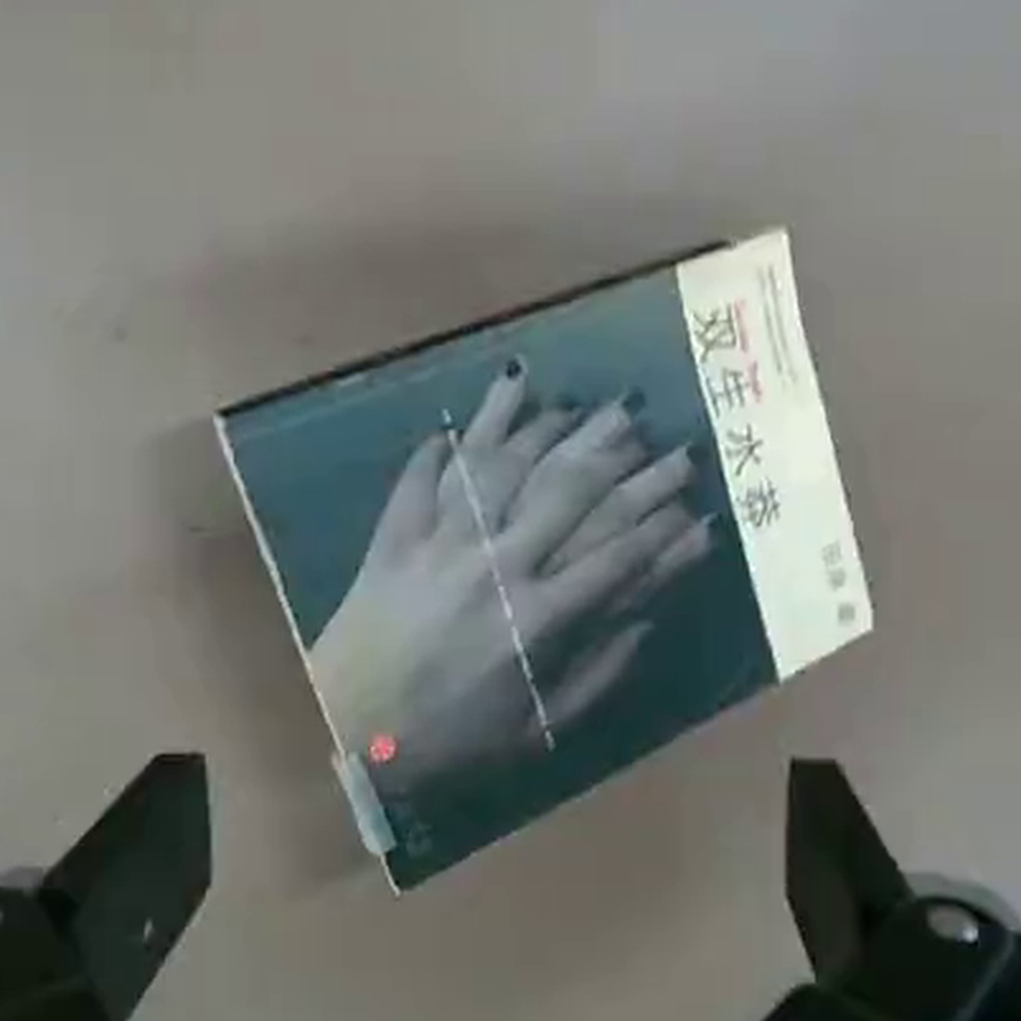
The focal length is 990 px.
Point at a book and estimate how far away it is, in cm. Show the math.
Pixel: (554, 529)
Opposite edges: (496, 317), (646, 752)
Apparent span = √((646 - 496)² + (752 - 317)²) = 460 px
Real span ≈ 16.5 cm
Distance from the camera = focal length × real span / apparent span = 990 × 16.5 / 460 = 35.5 cm
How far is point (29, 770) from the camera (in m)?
0.306
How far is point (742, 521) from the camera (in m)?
0.369
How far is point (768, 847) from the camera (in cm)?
41.7
